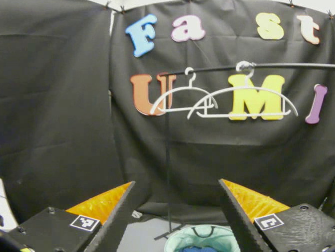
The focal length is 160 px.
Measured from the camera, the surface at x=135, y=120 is 104.1 cm away.
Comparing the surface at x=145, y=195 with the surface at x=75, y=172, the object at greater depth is the surface at x=145, y=195.
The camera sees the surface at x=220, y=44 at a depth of 75.8 cm.
